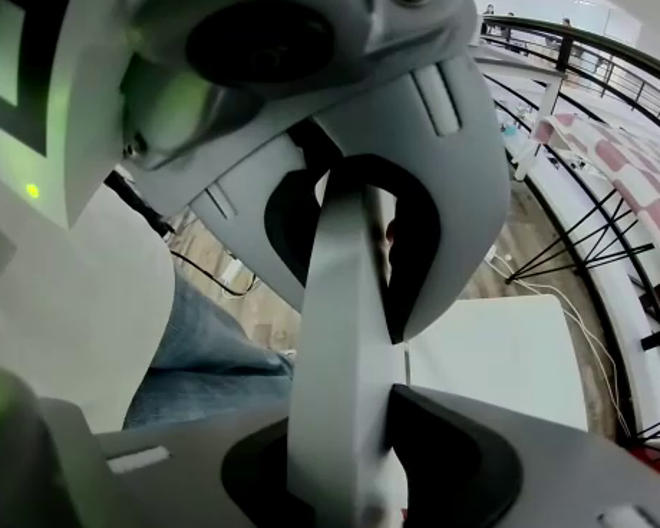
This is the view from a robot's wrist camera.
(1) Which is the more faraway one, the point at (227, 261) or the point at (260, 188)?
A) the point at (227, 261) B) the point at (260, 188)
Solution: A
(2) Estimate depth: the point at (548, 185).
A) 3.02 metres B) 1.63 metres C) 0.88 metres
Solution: C
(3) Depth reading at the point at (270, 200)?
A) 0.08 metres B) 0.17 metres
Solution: A
